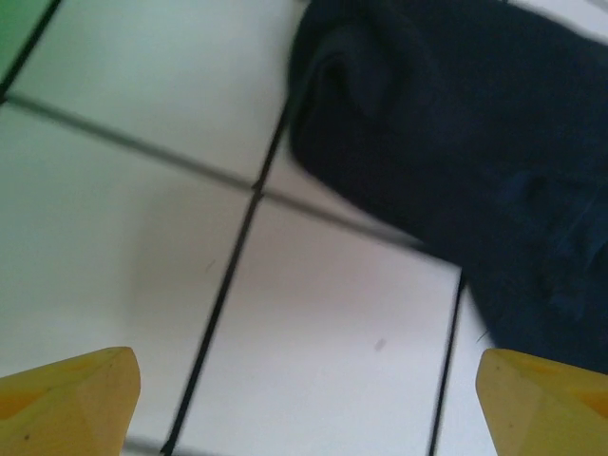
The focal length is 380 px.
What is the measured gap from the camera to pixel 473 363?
0.16 metres

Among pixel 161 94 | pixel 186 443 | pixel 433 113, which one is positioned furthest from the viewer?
pixel 433 113

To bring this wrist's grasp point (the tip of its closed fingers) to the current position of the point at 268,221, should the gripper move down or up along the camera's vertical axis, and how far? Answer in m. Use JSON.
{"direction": "up", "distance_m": 0.038}

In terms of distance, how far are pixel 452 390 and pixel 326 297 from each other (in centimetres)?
6.8

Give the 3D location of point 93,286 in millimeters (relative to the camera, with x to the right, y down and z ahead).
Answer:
(-73, 20, 131)

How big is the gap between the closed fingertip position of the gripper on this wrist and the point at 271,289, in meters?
0.06

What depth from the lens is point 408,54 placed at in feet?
0.58

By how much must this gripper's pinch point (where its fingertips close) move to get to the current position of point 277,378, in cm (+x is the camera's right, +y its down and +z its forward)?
(-1.1, 2.2, 4.7)

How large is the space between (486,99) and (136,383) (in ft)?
0.63

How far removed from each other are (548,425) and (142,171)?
0.14 meters

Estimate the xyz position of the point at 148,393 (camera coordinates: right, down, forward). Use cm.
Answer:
(-5.3, 5.6, 12.9)

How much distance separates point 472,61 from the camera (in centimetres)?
18.8

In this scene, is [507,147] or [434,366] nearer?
[434,366]

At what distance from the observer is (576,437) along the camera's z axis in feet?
0.20

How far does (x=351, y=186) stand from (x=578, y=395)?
111mm

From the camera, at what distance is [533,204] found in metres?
0.18

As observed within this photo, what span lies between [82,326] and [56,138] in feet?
0.23

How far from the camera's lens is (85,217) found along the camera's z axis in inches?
5.31

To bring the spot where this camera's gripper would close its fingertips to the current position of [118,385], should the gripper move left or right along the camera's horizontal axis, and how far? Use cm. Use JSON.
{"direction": "left", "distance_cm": 4.3}

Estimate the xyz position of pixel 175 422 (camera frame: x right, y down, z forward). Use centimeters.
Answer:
(-4.4, 6.7, 12.9)

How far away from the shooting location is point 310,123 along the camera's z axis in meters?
0.16

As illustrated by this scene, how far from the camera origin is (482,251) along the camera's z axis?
17.2 cm

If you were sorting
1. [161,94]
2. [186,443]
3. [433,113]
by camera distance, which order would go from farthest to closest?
[433,113], [161,94], [186,443]

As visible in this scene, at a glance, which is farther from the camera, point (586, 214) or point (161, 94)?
point (586, 214)

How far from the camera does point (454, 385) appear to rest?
0.523 ft

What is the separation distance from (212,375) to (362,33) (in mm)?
159

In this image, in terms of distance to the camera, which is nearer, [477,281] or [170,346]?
[170,346]
